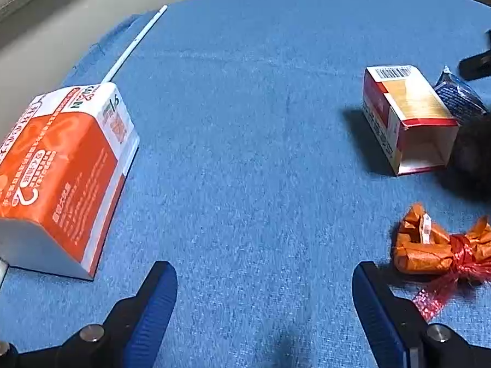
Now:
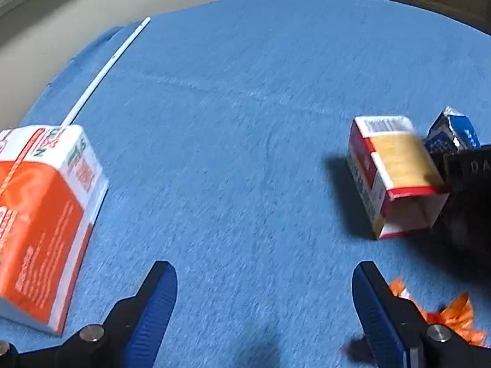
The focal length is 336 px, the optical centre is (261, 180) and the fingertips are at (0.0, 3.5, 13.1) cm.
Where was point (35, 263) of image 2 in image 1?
[72, 199]
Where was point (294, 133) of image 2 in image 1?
[311, 91]
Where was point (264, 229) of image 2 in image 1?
[288, 169]
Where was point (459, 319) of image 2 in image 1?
[481, 239]
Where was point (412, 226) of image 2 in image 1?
[428, 164]
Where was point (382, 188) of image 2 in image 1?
[396, 121]
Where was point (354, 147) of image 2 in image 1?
[368, 95]
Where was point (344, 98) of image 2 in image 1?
[356, 61]
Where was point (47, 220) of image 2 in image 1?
[84, 162]
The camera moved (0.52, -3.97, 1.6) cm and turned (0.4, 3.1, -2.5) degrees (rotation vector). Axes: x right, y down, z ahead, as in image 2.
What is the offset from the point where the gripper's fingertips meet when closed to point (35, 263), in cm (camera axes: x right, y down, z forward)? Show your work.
Same point in image 1: (72, 199)
Lens distortion: too large to triangulate
Depth ≈ 15.6 cm
Right of the camera ≈ -12.9 cm
Down from the camera ≈ 4.7 cm
Offset = (right, down, depth) − fingertips = (-12.9, 4.7, 15.6) − (0.0, 3.5, 13.1) = (-12.9, 1.2, 2.5) cm
Between the fingers? no
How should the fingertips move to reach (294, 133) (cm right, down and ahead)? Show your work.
Same point in image 1: (311, 91)
Lens distortion: too large to triangulate
Depth ≈ 29.9 cm
Right of the camera = (x − centre x) × depth / focal length = (294 − 261) × 29.9 / 336 = 2.9 cm
Down from the camera = (y − centre y) × depth / focal length = (133 − 180) × 29.9 / 336 = -4.2 cm
Offset = (right, down, depth) − fingertips = (2.9, -4.2, 29.9) − (0.0, 3.5, 13.1) = (2.9, -7.7, 16.8) cm
Between the fingers? no
